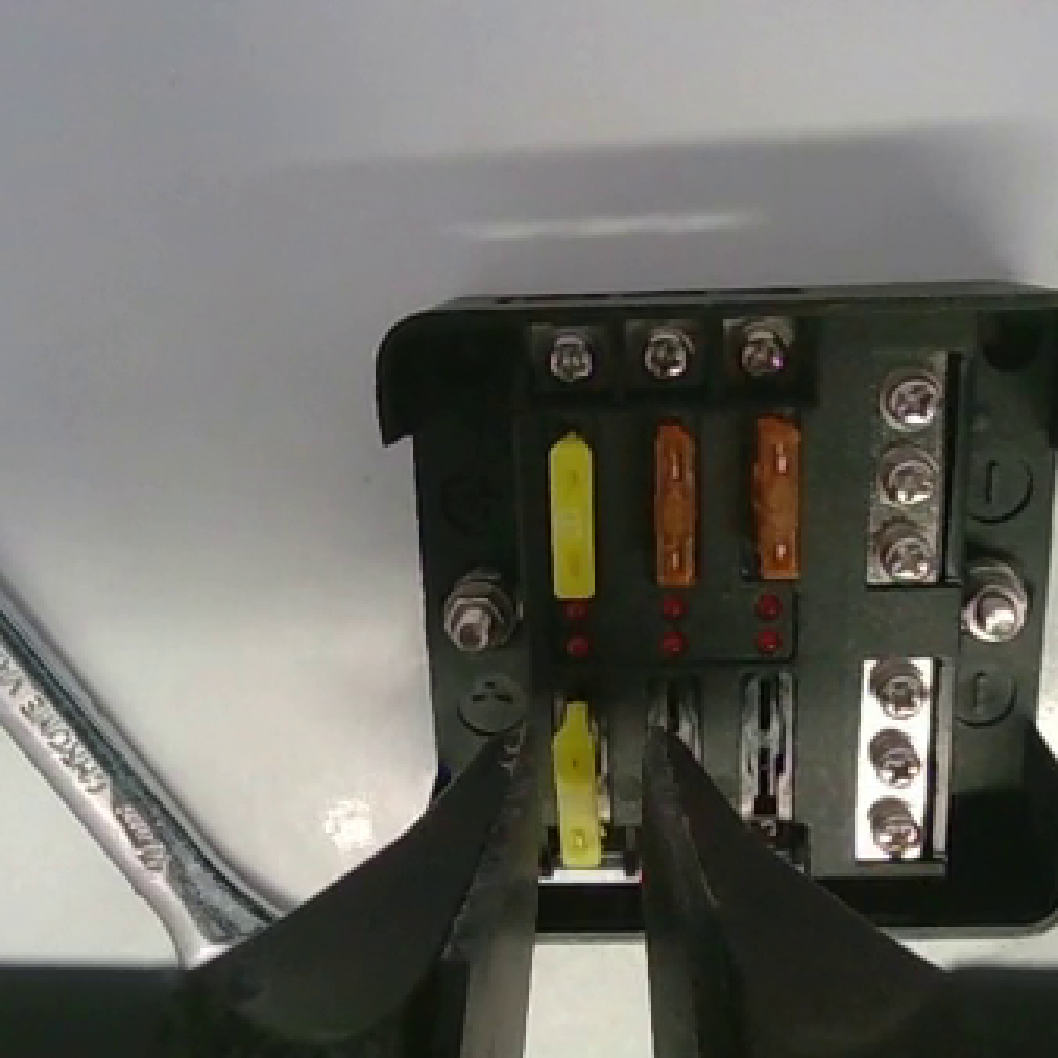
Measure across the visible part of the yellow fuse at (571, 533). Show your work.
Physical size ≈ 2.1 cm
Edges: (571, 433), (571, 596)
Size in the image = 596 − 433 = 163 px
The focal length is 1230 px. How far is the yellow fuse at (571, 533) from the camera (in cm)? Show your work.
Depth = focal length × physical size / size in the image = 1230 × 2.1 / 163 = 15.8 cm
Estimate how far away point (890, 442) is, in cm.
15.3
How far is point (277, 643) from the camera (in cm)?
19.1
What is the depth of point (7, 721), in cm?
19.4
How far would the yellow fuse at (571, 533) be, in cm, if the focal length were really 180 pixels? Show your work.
Depth = focal length × physical size / size in the image = 180 × 2.1 / 163 = 2.3 cm
